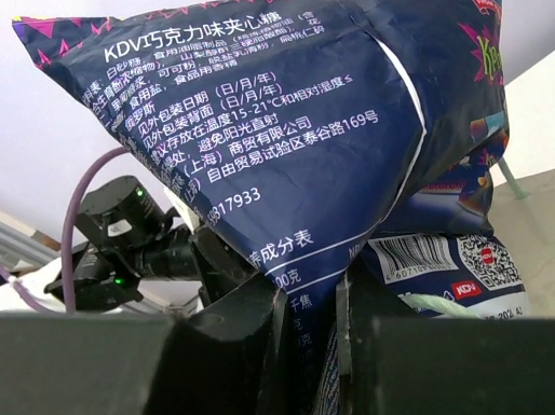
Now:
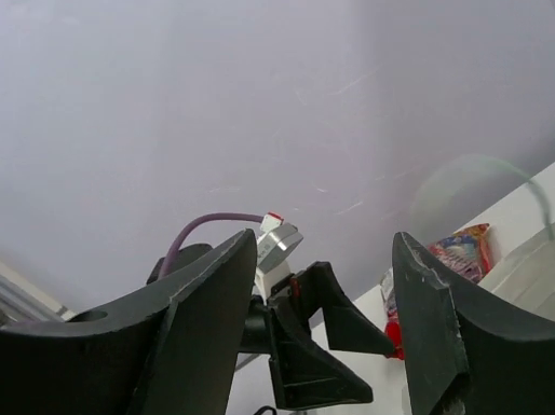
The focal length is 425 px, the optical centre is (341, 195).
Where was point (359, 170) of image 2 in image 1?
hidden
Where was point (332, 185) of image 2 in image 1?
hidden
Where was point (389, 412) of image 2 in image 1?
hidden
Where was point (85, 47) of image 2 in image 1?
out of view
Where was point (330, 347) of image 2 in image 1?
hidden
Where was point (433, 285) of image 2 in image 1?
on the gripper
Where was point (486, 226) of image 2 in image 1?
hidden
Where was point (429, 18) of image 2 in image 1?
out of view
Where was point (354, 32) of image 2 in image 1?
out of view
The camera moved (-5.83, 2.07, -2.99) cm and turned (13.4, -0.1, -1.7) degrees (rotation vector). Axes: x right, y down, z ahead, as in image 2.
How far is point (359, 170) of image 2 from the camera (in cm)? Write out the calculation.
Same point in image 1: hidden, so can't triangulate
Depth ≈ 77.0 cm
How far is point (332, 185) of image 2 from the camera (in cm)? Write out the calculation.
Same point in image 1: hidden, so can't triangulate
Depth ≈ 77.6 cm
